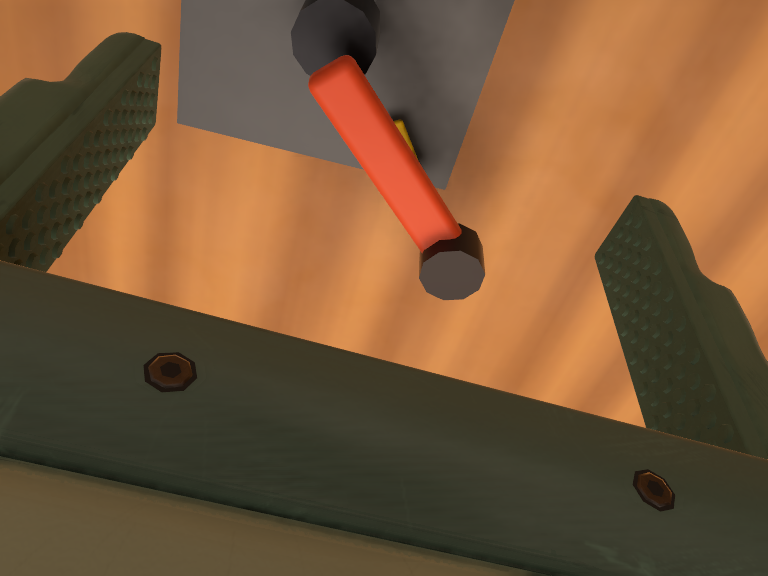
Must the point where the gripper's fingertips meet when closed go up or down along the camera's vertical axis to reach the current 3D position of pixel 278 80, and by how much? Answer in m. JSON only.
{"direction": "up", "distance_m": 0.036}

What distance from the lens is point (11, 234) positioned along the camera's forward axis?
0.089 meters

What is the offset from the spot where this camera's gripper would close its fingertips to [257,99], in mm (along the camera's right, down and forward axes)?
(-44, -31, 58)

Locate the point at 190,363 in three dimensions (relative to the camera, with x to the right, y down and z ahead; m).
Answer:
(-0.018, 0.007, 0.061)

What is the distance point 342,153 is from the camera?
0.219 m

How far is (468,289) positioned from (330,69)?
0.252 ft

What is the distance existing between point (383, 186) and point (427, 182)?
13 millimetres

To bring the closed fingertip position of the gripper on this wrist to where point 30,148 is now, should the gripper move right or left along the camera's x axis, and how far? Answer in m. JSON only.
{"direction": "left", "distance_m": 0.057}

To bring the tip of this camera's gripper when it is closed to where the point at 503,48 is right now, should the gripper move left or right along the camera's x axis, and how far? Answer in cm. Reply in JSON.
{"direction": "right", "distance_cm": 3.2}

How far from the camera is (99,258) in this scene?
25.6 centimetres

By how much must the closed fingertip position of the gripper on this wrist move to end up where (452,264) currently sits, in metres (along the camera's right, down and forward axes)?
(0.017, 0.023, 0.041)

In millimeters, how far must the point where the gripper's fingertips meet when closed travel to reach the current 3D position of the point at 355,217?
87

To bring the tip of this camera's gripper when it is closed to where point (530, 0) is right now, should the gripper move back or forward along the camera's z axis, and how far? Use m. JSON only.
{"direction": "forward", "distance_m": 0.033}

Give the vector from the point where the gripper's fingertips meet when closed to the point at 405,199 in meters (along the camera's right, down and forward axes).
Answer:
(0.003, 0.005, 0.035)

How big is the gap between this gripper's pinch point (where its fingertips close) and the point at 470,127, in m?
0.069

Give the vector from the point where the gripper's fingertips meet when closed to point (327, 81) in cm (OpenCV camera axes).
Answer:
(-1.8, -2.2, 1.3)

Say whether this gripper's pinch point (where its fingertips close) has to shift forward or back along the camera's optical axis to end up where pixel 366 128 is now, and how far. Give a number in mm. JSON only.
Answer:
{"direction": "forward", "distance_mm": 21}

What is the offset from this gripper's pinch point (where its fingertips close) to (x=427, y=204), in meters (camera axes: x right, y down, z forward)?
(0.009, 0.006, 0.035)

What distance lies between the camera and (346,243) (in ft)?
0.800

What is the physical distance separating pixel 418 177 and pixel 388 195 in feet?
0.034
